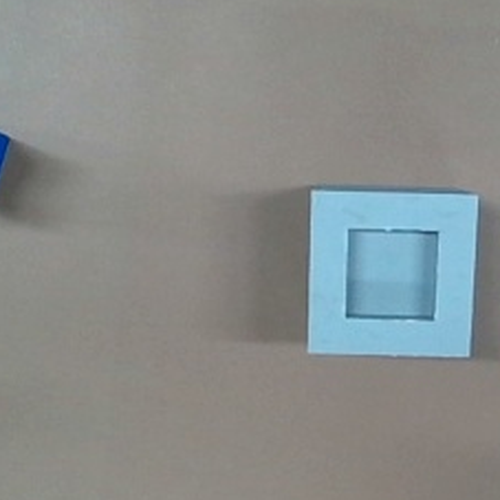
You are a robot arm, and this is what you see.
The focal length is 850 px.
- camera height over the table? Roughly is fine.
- It's 0.54 metres up.
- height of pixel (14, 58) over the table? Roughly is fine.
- Its height is 0.00 metres.
